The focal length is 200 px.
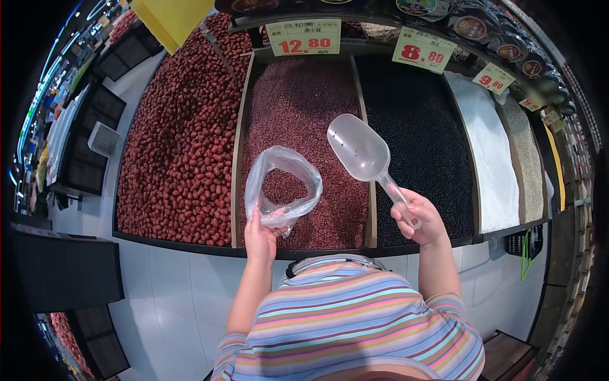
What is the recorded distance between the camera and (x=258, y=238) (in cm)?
37.7

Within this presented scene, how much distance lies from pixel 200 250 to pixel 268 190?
0.313 m

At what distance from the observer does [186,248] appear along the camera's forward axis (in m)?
0.554

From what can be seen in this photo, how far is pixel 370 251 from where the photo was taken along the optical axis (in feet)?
1.787

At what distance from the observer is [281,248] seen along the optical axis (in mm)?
567

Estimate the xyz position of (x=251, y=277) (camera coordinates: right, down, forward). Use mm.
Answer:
(-114, 162, 358)

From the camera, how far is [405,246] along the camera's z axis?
0.526 metres

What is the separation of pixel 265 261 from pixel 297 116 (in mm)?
430

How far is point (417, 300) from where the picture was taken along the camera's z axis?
0.745 ft

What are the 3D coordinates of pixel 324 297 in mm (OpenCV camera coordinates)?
(24, 148, 261)

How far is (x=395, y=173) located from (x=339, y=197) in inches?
7.38

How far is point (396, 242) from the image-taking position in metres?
0.525

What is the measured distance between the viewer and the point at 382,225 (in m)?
0.537

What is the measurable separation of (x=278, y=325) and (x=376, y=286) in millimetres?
155

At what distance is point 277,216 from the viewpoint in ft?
1.346

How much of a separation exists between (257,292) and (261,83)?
0.653 meters

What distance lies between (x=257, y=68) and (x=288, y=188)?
0.515 m

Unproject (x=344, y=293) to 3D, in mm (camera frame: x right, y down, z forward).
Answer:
(54, 143, 260)
